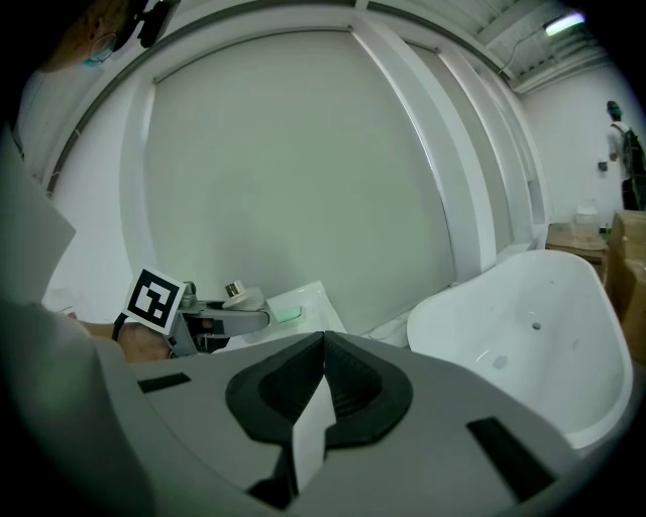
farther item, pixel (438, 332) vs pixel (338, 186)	pixel (338, 186)
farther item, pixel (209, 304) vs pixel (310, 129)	pixel (310, 129)
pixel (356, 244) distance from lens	69.0 cm
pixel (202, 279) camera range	59.5 cm
